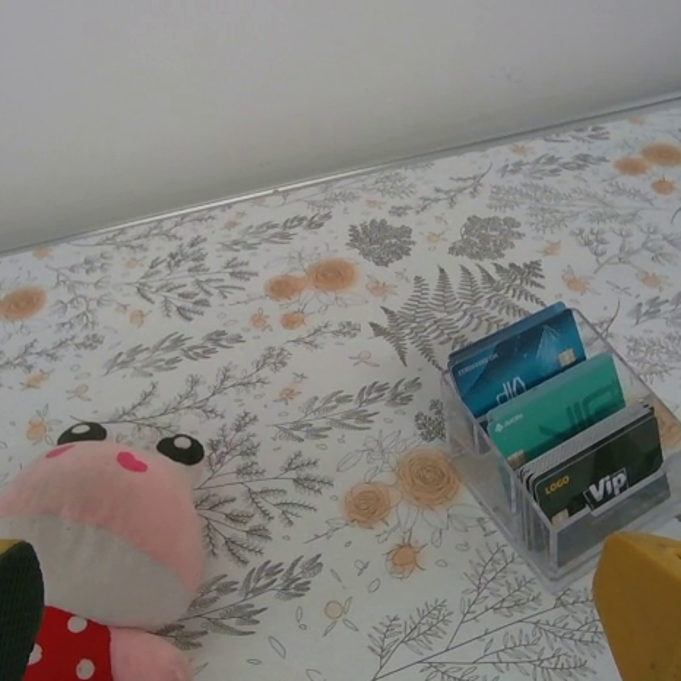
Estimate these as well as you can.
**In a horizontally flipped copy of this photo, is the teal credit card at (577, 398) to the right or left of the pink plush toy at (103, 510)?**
left

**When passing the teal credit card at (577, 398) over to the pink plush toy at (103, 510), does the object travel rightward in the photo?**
no

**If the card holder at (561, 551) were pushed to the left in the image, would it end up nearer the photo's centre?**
yes

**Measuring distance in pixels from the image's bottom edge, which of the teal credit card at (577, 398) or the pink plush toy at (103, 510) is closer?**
the pink plush toy

